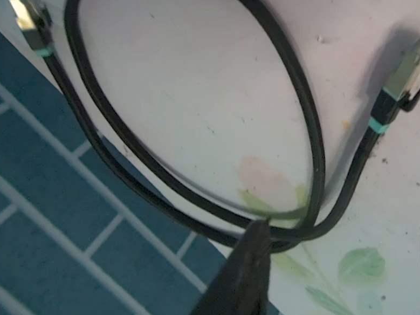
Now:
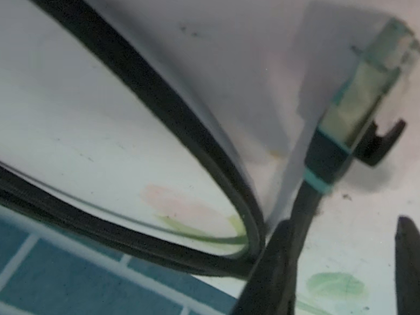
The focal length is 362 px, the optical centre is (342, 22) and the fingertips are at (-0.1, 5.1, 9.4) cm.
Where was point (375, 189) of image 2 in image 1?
[403, 152]
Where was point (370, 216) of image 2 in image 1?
[397, 179]
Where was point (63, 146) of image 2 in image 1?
[198, 119]
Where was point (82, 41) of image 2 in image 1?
[267, 37]
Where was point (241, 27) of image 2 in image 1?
[348, 39]
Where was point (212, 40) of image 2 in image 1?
[332, 45]
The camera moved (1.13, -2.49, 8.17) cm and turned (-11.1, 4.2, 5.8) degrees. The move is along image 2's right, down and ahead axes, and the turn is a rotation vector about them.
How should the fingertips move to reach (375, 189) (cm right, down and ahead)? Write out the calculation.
In image 1: (403, 152)
Lens distortion: small
With the camera's turn undone = (403, 152) rotated by (11.1, -4.2, -5.8) degrees = (382, 71)
Parallax in y = 71 - 189 = -118 px
Pixels from centre = 71 - 22 = 49 px
Depth = (focal length * move down - pixels from centre * move ahead) / parallax = (362 * (-2.49) - 49 * 8.17) / (-118) = (-901.38 - 400.33) / (-118) = -1301.71 / (-118) = 11.0 cm
Right of the camera: about 1.0 cm
Down from the camera: about 4.7 cm
From the fingertips = (right, down, depth) - fingertips = (1.0, 4.7, 11.0) - (-0.1, 5.1, 9.4) = (1.1, -0.4, 1.6) cm
Between the fingers? no
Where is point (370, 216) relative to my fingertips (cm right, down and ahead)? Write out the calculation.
In image 1: (397, 179)
Lens distortion: small
With the camera's turn undone = (397, 179) rotated by (11.1, -4.2, -5.8) degrees = (379, 96)
Parallax in y = 96 - 216 = -120 px
Pixels from centre = 96 - 22 = 74 px
Depth = (focal length * move down - pixels from centre * move ahead) / parallax = (362 * (-2.49) - 74 * 8.17) / (-120) = (-901.38 - 604.58) / (-120) = -1505.96 / (-120) = 12.5 cm
Right of the camera: about 1.0 cm
Down from the camera: about 6.2 cm
From the fingertips = (right, down, depth) - fingertips = (1.0, 6.2, 12.5) - (-0.1, 5.1, 9.4) = (1.1, 1.1, 3.1) cm
Between the fingers? no
